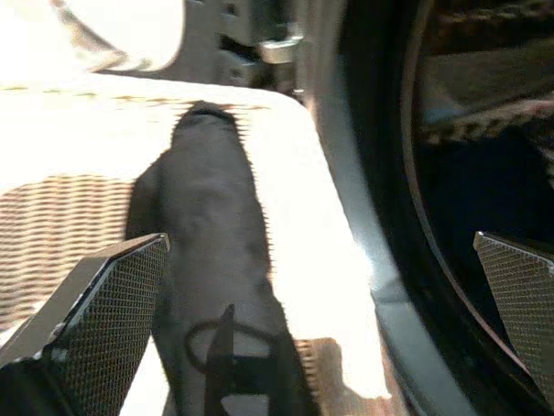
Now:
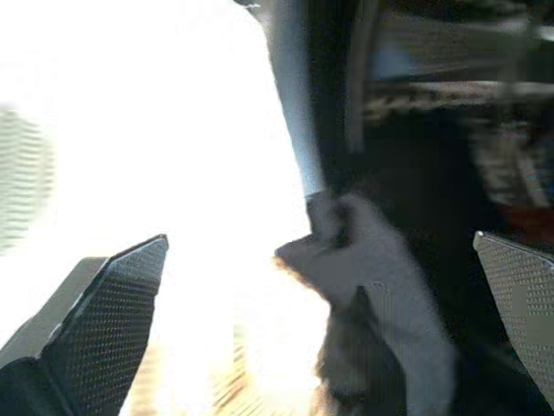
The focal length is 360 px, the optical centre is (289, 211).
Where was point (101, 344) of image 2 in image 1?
on the gripper
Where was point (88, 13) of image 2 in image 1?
[169, 128]
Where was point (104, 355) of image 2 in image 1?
on the gripper
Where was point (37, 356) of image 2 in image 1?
on the gripper
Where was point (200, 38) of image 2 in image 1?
[260, 127]
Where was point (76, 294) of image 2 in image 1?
on the gripper
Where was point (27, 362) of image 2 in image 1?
on the gripper
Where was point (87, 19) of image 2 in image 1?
[168, 133]
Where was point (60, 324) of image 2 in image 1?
on the gripper
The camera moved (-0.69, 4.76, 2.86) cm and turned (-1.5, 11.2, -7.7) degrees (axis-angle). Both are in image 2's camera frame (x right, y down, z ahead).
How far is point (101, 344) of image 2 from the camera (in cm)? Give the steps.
In image 1: it moves with the camera, so can't triangulate
Estimated depth ≈ 7.4 cm
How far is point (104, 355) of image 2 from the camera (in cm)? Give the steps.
In image 1: it moves with the camera, so can't triangulate
Estimated depth ≈ 7.5 cm
